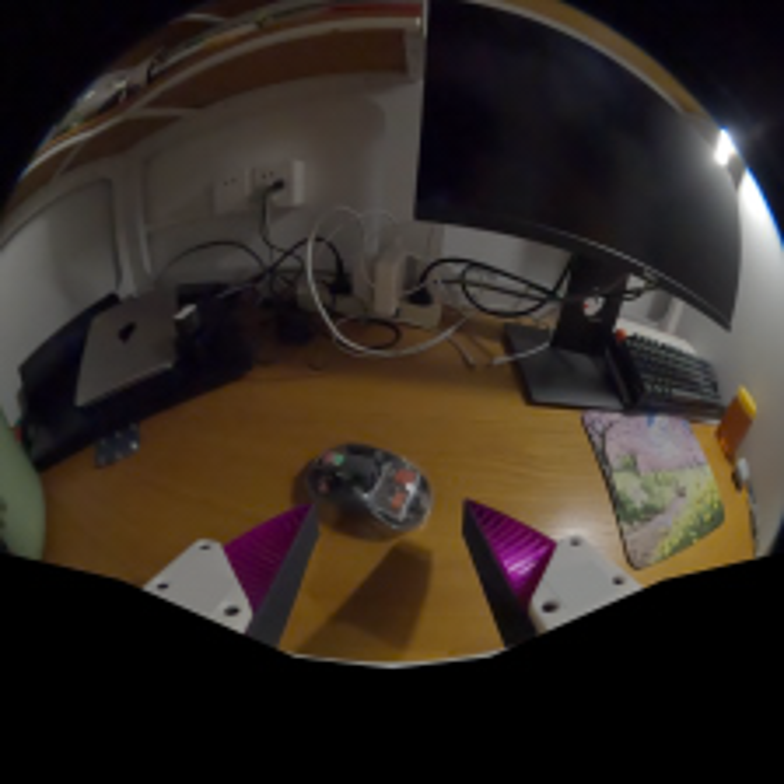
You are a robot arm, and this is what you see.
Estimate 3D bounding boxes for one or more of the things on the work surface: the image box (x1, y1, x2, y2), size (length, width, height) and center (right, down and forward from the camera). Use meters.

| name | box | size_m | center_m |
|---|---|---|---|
| transparent computer mouse | [308, 444, 434, 532] | [0.094, 0.051, 0.033] | [-0.016, 0.074, 0.226] |

